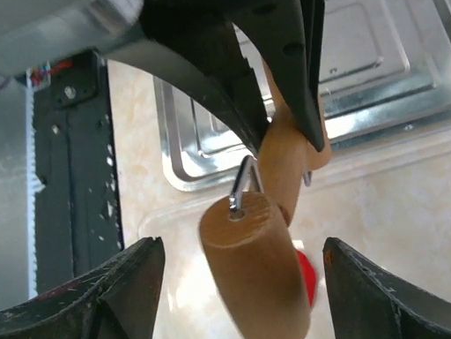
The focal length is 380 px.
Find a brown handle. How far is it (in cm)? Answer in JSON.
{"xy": [248, 248], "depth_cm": 11.0}
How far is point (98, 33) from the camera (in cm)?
7.9
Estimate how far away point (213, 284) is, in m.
0.397
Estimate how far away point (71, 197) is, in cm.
47.4
